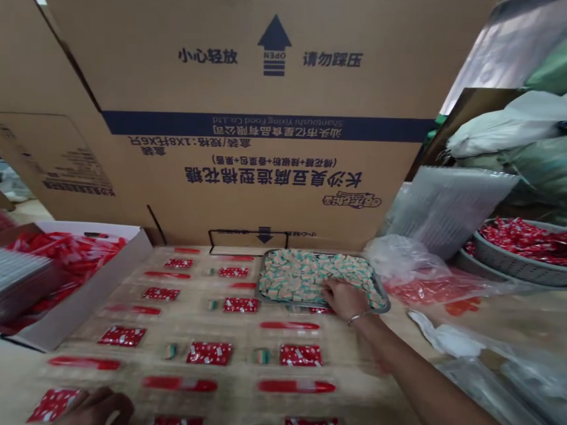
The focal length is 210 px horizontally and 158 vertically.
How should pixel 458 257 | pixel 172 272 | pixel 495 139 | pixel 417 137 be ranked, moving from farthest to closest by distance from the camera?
pixel 495 139 → pixel 458 257 → pixel 172 272 → pixel 417 137

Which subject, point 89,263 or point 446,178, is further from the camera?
point 89,263

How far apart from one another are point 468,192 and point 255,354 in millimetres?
601

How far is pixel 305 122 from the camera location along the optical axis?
15.81 inches

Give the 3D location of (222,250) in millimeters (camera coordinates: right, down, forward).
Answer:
(-191, 157, 653)

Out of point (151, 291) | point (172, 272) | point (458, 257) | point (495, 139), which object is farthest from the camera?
point (495, 139)

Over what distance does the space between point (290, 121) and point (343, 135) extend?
111 mm

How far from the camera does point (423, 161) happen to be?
1491mm

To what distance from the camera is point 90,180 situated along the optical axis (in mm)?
504

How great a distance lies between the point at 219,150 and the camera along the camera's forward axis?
439mm

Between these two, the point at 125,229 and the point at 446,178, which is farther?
the point at 125,229

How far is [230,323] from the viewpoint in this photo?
0.45 meters

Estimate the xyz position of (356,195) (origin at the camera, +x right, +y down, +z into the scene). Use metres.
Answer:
(0.179, -0.055, 0.530)

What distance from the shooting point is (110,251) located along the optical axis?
583 mm

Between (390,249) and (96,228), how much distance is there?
2.781 feet

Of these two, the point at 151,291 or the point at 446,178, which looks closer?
the point at 446,178

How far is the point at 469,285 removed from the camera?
0.47m

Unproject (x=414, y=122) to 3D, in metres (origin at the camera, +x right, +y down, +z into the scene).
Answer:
(0.249, -0.229, 0.409)

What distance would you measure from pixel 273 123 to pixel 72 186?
1.911 ft

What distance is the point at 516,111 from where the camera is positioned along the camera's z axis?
906mm

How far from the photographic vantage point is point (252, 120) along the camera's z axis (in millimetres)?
396

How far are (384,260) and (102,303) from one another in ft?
2.33

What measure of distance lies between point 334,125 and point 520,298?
2.116 feet
